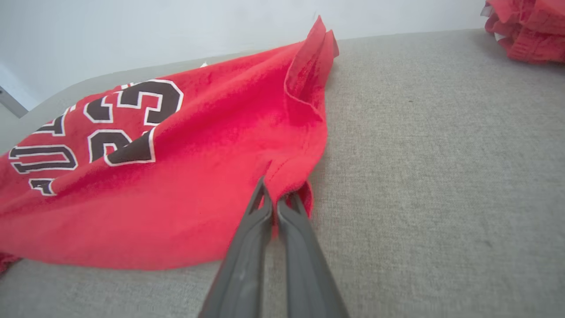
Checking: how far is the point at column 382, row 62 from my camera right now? 21.9 centimeters
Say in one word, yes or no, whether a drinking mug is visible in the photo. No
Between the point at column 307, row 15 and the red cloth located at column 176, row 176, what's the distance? 42.2 centimeters
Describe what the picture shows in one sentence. A gripper with two dark, tapered fingers is at the edge of a red garment with black and white lettering on a gray surface, with more red fabric in the upper right corner.
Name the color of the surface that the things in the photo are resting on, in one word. Gray
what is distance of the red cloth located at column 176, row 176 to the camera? 15.8 centimeters
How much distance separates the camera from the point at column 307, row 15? 42.9 centimeters
